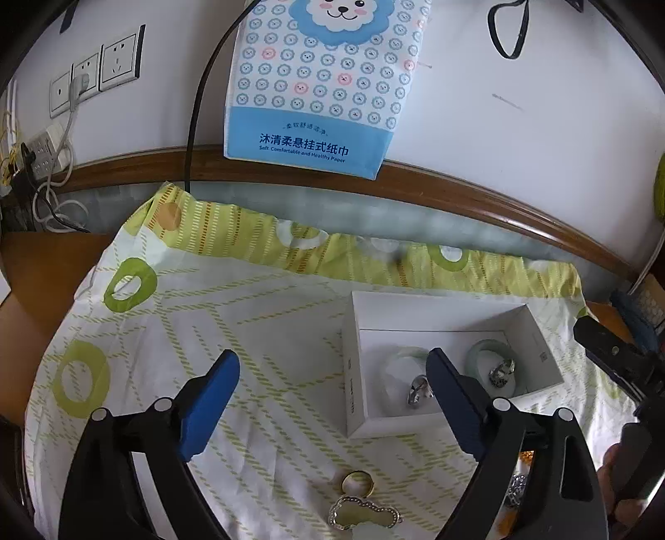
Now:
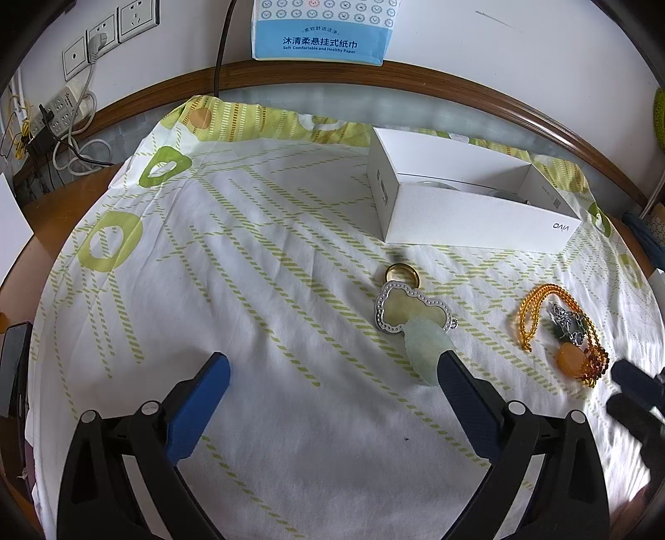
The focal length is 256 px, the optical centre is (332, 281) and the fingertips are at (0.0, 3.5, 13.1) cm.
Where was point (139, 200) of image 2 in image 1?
[104, 331]
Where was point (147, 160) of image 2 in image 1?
[110, 275]
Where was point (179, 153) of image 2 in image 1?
[145, 263]
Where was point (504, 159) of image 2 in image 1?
[493, 305]
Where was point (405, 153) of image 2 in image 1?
[385, 316]
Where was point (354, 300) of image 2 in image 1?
[311, 502]
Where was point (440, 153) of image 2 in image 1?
[424, 312]
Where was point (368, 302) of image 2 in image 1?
[324, 504]
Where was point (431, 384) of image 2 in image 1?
out of view
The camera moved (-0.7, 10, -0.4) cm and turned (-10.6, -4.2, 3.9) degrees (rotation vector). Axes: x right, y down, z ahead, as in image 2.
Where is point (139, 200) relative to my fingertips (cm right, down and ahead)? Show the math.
Same point in image 1: (104, 331)
Lens distortion: too large to triangulate
Depth ≈ 17.7 cm
Right of the camera ≈ -17.8 cm
Down from the camera ≈ -7.5 cm
Offset = (right, down, depth) - fingertips = (-17.8, -7.5, 17.7) - (0.0, 3.5, 13.1) = (-17.8, -11.0, 4.6) cm
Would closing now pinch that exact spot? no
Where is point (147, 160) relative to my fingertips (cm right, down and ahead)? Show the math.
Same point in image 1: (110, 275)
Lens distortion: too large to triangulate
Depth ≈ 19.0 cm
Right of the camera ≈ -19.2 cm
Down from the camera ≈ -12.6 cm
Offset = (right, down, depth) - fingertips = (-19.2, -12.6, 19.0) - (0.0, 3.5, 13.1) = (-19.2, -16.1, 5.9) cm
Would closing now pinch that exact spot? no
